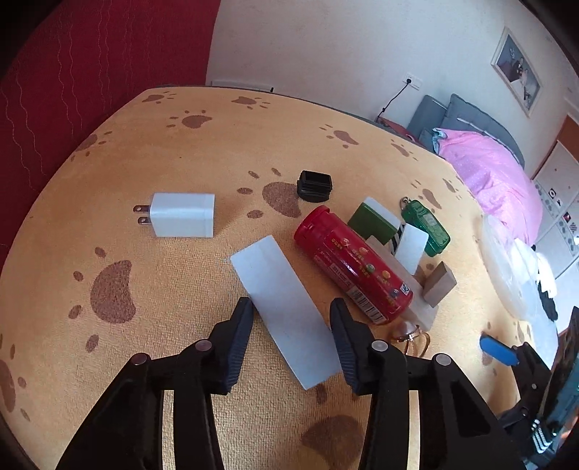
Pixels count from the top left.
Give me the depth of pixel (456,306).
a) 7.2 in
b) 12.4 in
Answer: a
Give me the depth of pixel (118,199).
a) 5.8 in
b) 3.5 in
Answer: a
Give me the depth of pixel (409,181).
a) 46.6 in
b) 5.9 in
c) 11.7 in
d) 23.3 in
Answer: c
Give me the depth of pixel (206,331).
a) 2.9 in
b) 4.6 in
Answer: b
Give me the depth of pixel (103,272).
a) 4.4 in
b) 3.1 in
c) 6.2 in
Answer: a
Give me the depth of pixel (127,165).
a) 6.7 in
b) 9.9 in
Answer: a
